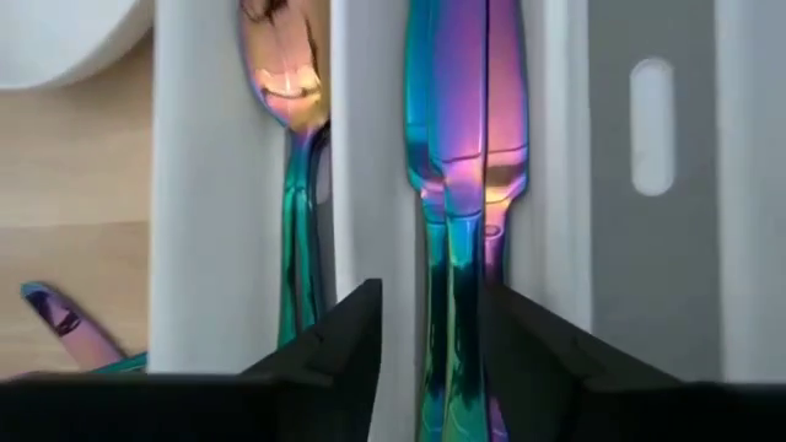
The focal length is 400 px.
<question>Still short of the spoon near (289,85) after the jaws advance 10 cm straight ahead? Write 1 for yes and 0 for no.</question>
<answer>0</answer>
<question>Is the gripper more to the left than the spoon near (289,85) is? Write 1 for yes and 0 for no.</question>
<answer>0</answer>
